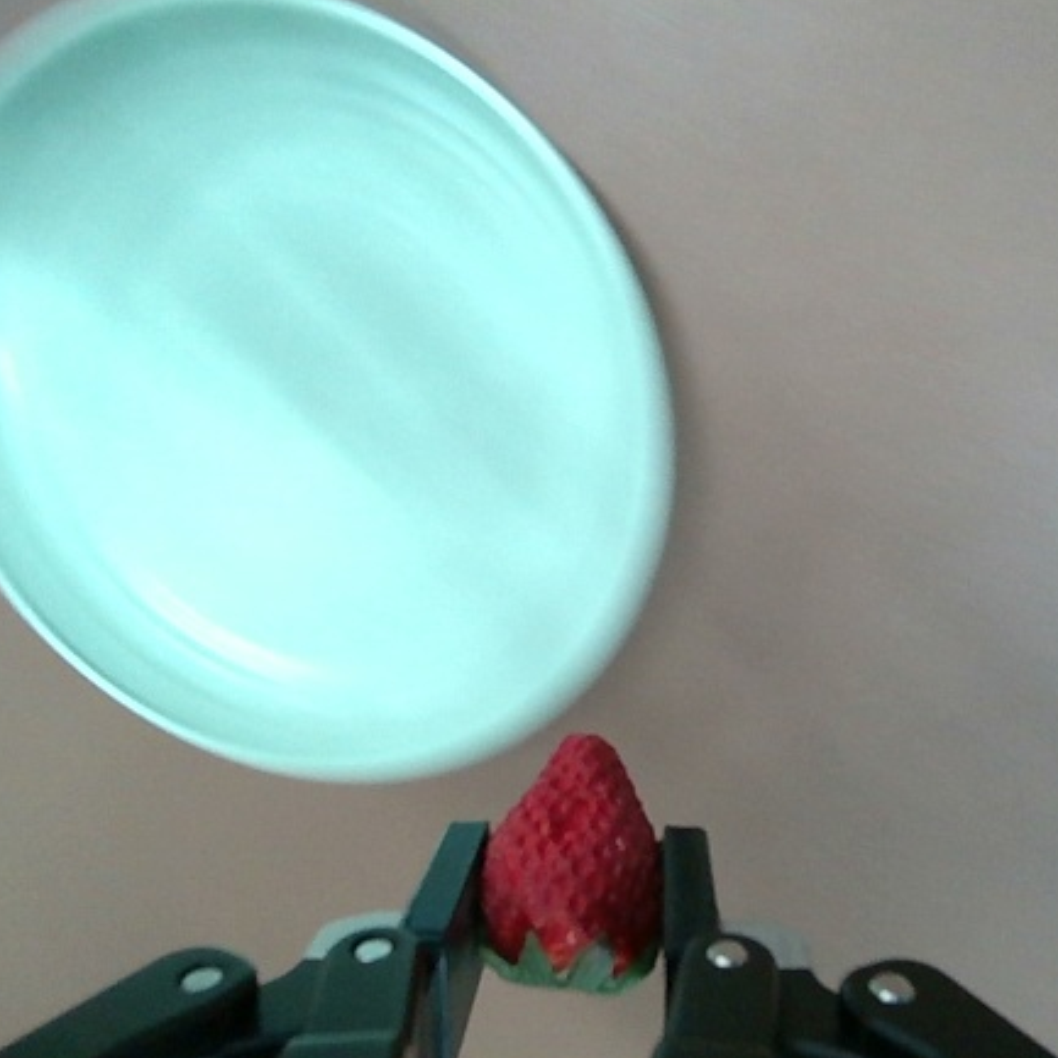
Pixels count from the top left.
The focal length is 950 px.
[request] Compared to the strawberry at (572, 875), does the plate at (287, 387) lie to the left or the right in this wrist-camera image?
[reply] left
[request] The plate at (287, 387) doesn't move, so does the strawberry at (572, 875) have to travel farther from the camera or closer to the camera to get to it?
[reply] farther
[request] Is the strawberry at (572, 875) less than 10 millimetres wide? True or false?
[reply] false
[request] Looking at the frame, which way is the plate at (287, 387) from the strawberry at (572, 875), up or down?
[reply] up
